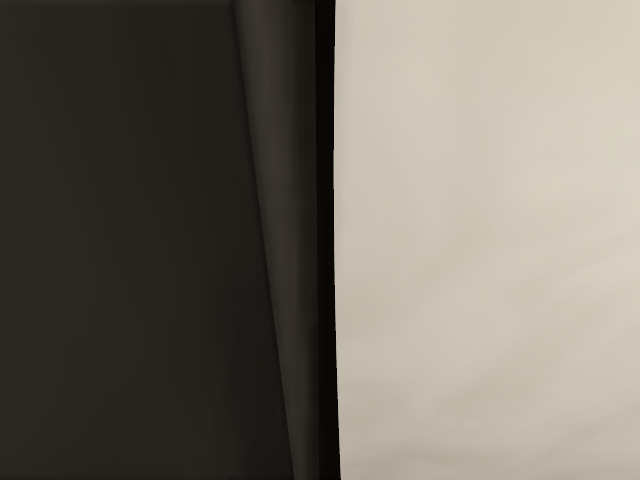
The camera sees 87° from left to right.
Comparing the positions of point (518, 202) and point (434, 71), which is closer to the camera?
point (434, 71)

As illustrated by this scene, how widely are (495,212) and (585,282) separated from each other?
24.4cm

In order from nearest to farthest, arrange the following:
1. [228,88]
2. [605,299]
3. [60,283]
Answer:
[60,283]
[228,88]
[605,299]

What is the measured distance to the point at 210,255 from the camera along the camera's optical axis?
250 mm

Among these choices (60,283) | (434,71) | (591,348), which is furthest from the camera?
(591,348)

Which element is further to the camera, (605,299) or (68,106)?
(605,299)

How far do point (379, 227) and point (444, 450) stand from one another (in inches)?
32.60

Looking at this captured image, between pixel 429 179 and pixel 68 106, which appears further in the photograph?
pixel 429 179

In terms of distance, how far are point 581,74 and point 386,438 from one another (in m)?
0.911

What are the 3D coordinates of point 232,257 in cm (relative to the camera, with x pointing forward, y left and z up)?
(31.6, 8.2, -1.6)

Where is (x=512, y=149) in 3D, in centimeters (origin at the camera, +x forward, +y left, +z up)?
(42.7, -24.4, 11.5)

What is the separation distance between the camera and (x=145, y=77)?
0.515ft

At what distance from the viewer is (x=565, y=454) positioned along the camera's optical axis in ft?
3.273

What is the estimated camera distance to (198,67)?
0.751 feet

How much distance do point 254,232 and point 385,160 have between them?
0.192 m

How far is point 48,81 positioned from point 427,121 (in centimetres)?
38.2

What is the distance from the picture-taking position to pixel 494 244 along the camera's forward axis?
1.700 feet

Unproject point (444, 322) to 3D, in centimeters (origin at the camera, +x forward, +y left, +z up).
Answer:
(62.7, -23.2, -15.4)

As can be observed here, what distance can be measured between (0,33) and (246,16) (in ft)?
1.008

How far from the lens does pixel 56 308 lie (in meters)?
0.102

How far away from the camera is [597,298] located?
0.595m

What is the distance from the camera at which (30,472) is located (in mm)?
92

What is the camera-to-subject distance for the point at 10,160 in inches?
3.43
